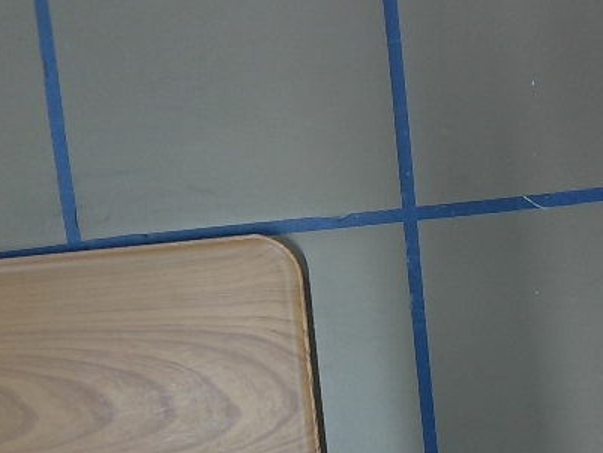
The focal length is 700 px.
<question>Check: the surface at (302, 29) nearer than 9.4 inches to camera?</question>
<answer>No.</answer>
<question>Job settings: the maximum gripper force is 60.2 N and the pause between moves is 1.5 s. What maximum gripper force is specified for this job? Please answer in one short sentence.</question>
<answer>The maximum gripper force is 60.2 N.</answer>
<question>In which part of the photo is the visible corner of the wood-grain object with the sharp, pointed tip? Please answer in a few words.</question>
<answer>The visible corner is rounded, not pointed.</answer>
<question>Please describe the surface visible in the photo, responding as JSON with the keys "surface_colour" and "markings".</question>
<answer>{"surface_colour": "grey", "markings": "strips of tape forming a grid"}</answer>
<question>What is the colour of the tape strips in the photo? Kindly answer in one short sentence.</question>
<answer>The tape strips are blue.</answer>
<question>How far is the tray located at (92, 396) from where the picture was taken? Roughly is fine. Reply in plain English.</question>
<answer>The z-distance from the camera to the tray located at (92, 396) is 21 inches.</answer>
